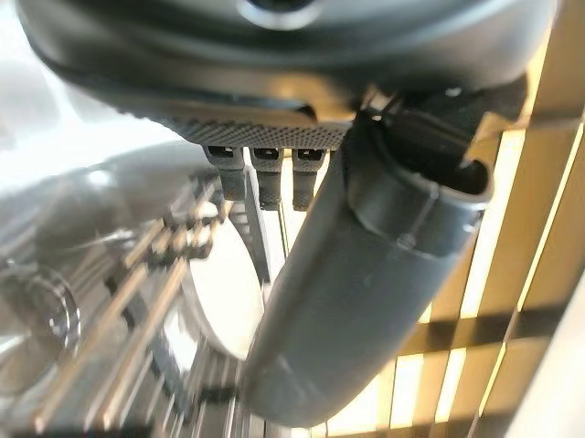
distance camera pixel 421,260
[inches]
Around 2.1 in.

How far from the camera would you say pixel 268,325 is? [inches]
Around 3.0 in.

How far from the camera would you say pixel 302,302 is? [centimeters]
It's 6.4 cm away.

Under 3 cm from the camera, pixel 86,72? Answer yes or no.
no

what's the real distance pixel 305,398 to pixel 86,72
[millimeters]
86 mm or so.

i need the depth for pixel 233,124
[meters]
Roughly 0.069 m.

